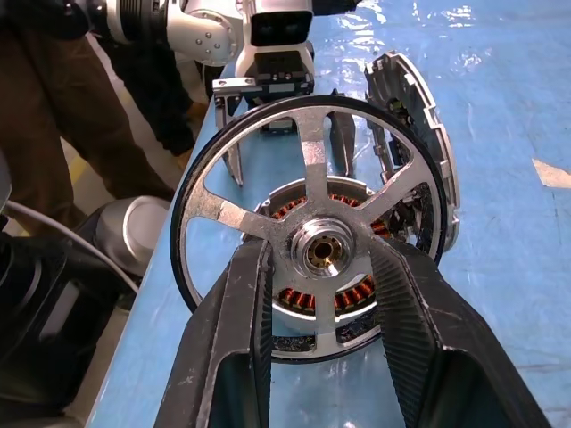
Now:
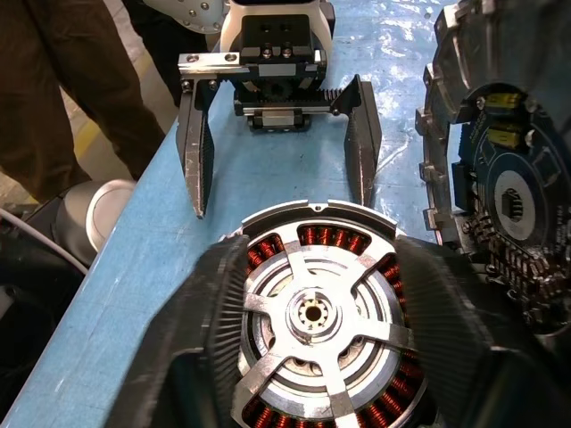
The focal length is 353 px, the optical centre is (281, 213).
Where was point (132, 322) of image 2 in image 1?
[194, 274]
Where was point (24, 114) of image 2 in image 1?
[30, 157]
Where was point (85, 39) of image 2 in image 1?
[82, 87]
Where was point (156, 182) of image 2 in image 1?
hidden
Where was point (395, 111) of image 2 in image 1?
[359, 122]
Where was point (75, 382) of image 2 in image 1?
[162, 314]
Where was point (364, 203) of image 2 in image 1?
[343, 178]
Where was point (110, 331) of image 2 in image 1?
hidden
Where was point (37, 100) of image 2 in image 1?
[42, 144]
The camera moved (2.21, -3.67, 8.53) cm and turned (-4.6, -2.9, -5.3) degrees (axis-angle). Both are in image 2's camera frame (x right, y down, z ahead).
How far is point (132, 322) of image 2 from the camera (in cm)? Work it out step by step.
Same point in image 1: (194, 274)
Lens distortion: small
With the camera's turn undone = (194, 274) rotated by (4.6, 2.9, 5.3) degrees = (210, 237)
Disparity in y = 237 - 322 = -85 px
Pixels from centre = 237 - 213 = 24 px
Depth = (focal length * move down - pixels from centre * move ahead) / disparity = (353 * (-3.67) - 24 * 8.53) / (-85) = (-1295.51 - 204.72) / (-85) = -1500.23 / (-85) = 17.6 cm
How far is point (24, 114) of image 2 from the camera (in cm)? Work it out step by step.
Same point in image 1: (30, 157)
Lens distortion: small
With the camera's turn undone = (30, 157) rotated by (4.6, 2.9, 5.3) degrees = (59, 108)
Disparity in x = 59 - 24 = 35 px
Pixels from centre = 59 - 281 = -222 px
Depth = (focal length * move right - pixels from centre * move ahead) / disparity = (353 * 2.21 - (-222) * 8.53) / 35 = (780.13 - (-1893.66)) / 35 = 2673.79 / 35 = 76.4 cm
